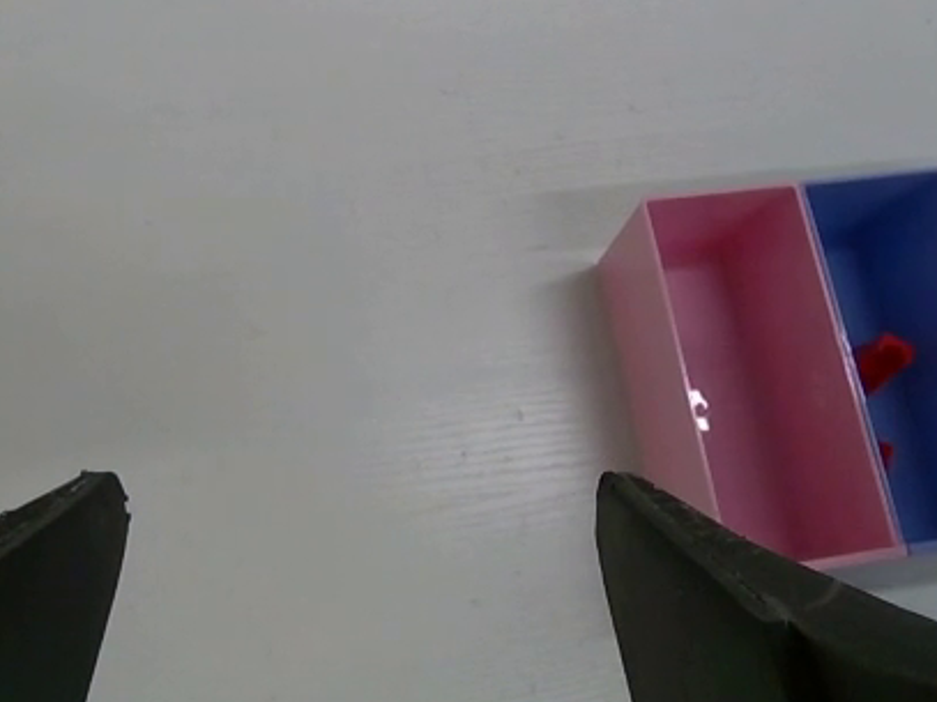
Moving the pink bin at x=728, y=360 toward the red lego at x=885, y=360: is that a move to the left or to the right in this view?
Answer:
right
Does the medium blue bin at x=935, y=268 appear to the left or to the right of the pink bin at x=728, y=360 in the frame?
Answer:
right
